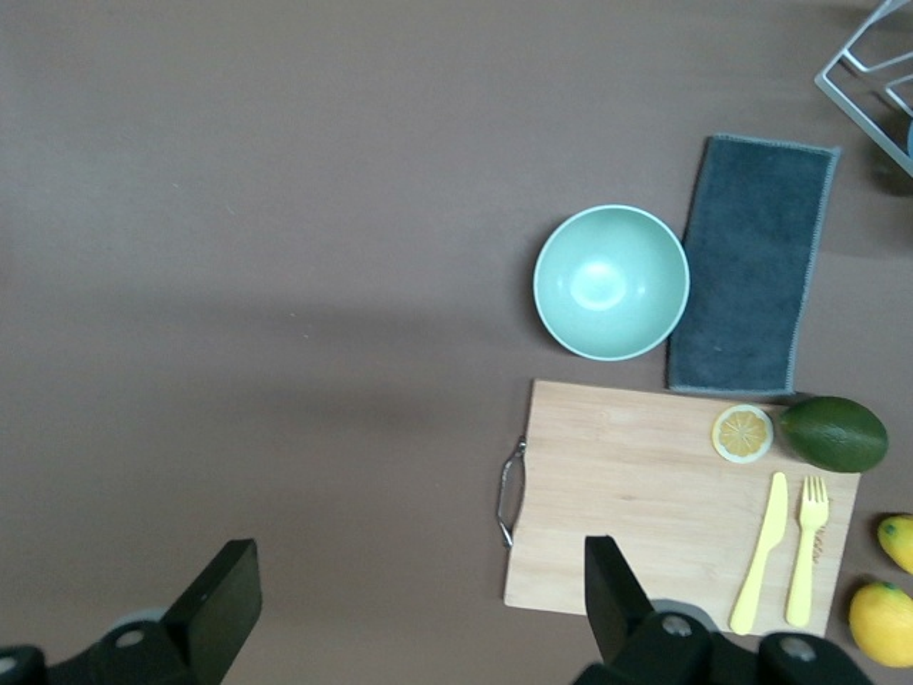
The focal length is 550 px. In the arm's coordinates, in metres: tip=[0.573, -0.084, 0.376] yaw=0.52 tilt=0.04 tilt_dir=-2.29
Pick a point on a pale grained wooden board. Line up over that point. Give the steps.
Pale grained wooden board: pixel (625, 467)
Going straight down, the gripper lands at: (459, 356)
Gap right in the image: about 0.161 m
Gap up in the image: about -0.109 m
Image right, in the arm's axes = (cos(yaw), sin(yaw)) = (cos(0.52), sin(0.52)) = (0.868, 0.497)
Image up, in the arm's axes = (-sin(yaw), cos(yaw)) = (-0.497, 0.868)
Move = gap right * image right + gap up * image up = 0.161 * (0.868, 0.497) + (-0.109) * (-0.497, 0.868) = (0.194, -0.015) m
New position = tip + move = (0.573, -0.084) + (0.194, -0.015) = (0.767, -0.099) m
Distance to move = sqrt(0.194^2 + (-0.015)^2) = 0.195 m
Lined up before moving (within 0.02 m)? 0.195 >= 0.02, so no
